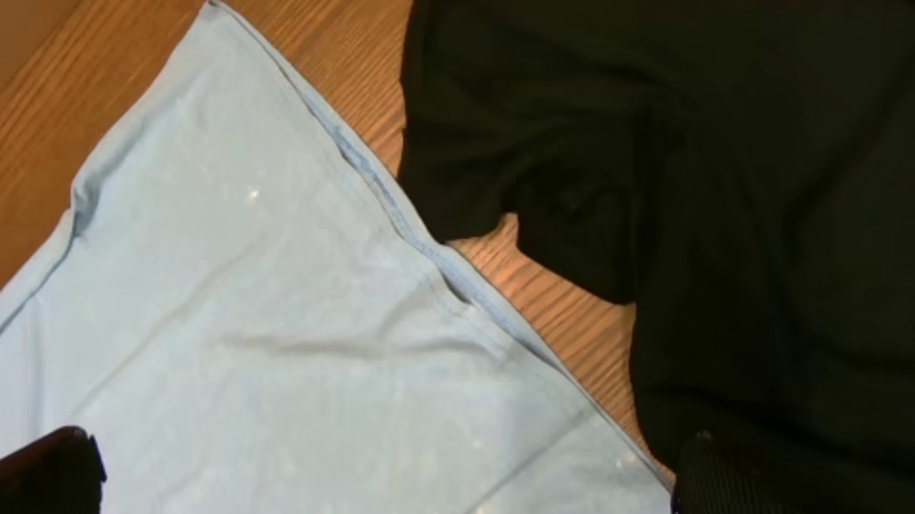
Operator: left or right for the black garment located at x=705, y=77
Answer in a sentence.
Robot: The lateral correction needed for the black garment located at x=705, y=77 is to the right.
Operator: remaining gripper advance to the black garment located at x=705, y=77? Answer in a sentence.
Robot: Looking down the gripper's axis, the fingertips are behind the black garment located at x=705, y=77 by 11.3 in.
